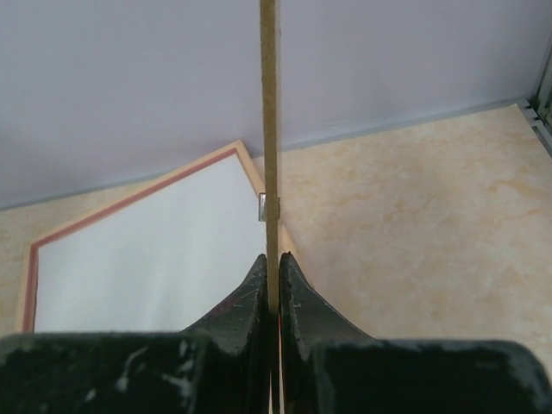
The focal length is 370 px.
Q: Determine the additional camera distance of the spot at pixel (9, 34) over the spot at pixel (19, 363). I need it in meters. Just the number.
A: 0.51
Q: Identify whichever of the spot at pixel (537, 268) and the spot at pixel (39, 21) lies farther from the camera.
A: spot at pixel (39, 21)
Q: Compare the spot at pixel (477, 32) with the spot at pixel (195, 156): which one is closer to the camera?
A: spot at pixel (477, 32)
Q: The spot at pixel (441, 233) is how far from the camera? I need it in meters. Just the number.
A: 0.49
